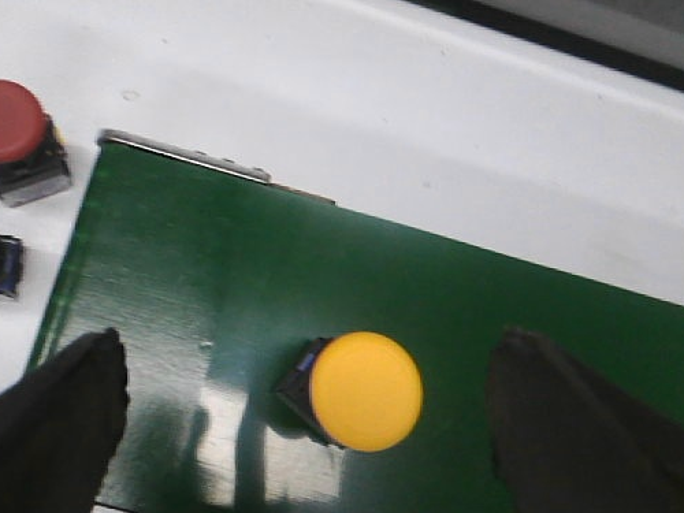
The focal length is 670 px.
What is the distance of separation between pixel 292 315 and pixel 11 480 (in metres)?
0.222

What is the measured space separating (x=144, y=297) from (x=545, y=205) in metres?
0.250

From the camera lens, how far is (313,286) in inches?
11.94

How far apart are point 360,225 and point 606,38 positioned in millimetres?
237

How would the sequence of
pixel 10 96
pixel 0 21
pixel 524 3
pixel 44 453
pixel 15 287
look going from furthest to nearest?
pixel 524 3 → pixel 0 21 → pixel 15 287 → pixel 10 96 → pixel 44 453

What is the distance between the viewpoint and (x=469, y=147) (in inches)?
16.24

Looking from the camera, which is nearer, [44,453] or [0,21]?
[44,453]

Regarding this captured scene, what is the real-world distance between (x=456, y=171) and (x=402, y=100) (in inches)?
2.14

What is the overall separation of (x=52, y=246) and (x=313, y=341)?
15.8 centimetres

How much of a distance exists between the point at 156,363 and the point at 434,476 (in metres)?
0.129

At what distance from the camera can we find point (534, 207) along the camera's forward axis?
41.3cm

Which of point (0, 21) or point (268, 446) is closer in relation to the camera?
point (268, 446)

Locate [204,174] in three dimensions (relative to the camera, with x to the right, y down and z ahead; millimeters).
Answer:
(-62, -37, 300)

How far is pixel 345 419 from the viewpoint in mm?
206

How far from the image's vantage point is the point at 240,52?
0.391 m

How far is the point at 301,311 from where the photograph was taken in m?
0.300

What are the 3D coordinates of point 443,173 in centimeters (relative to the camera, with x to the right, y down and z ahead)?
(6.1, -5.0, 40.4)

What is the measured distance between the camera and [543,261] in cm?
40.6

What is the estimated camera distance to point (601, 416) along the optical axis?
0.086 metres

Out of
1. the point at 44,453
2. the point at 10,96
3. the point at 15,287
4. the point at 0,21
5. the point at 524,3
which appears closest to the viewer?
the point at 44,453

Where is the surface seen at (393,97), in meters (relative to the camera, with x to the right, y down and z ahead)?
(0.031, -0.097, 0.408)

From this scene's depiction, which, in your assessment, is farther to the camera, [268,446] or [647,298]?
[647,298]

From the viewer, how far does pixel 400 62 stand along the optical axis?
41.5 centimetres
